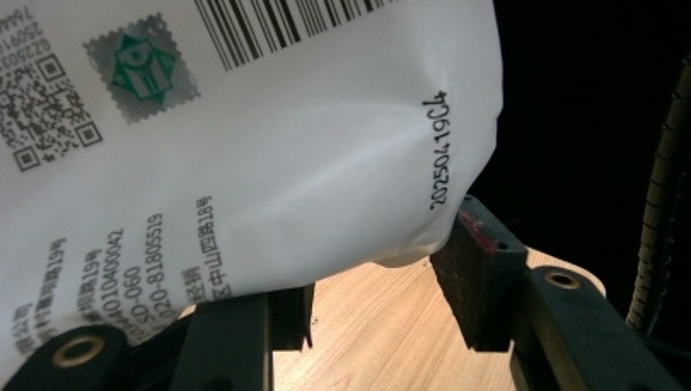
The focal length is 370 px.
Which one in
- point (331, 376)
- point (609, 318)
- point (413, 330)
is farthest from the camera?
point (413, 330)

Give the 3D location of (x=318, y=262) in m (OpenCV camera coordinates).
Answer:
(-0.005, 0.012, 0.064)

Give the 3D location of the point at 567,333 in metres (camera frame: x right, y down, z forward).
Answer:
(0.035, 0.022, 0.058)

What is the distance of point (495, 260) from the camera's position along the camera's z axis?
2.85 inches

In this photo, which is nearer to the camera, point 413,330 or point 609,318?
point 609,318

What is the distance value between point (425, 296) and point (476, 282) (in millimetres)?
226

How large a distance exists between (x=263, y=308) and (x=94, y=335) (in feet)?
0.09

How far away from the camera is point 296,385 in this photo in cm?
21.3

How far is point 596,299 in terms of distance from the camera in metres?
0.07

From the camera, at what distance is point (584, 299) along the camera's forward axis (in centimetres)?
6.6

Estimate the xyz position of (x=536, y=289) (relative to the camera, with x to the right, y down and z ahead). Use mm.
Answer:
(35, 17, 68)

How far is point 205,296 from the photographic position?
0.204 feet

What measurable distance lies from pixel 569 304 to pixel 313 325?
0.692ft

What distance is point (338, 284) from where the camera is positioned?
293 mm

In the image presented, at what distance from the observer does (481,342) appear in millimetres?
78

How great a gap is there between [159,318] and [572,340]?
6.7 centimetres

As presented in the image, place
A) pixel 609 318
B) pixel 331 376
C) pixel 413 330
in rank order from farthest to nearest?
pixel 413 330 > pixel 331 376 > pixel 609 318

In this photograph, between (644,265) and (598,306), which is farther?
(644,265)

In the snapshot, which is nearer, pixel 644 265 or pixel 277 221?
pixel 277 221

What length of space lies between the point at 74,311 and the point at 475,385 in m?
0.23

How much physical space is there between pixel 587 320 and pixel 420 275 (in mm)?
257

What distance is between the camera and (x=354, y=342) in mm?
245

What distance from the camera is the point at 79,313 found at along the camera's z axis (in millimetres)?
61
